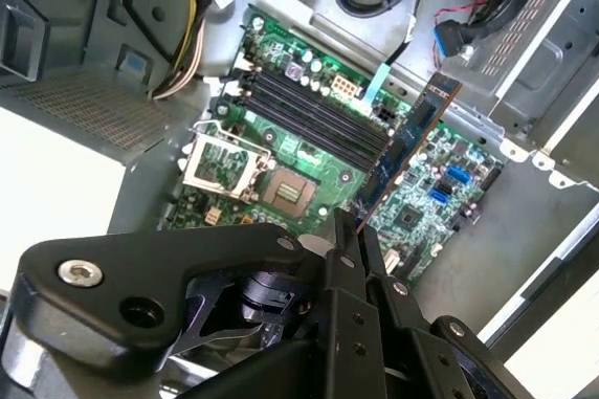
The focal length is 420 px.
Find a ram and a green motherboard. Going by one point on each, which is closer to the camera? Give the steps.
Ram: at (414, 137), depth ≈ 14.2 cm
Green motherboard: at (315, 178), depth ≈ 37.3 cm
Compare the depths: 14.2 < 37.3
Closer to the camera: ram
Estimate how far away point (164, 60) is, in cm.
33.2
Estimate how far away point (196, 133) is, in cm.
33.1
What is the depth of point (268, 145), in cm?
35.8
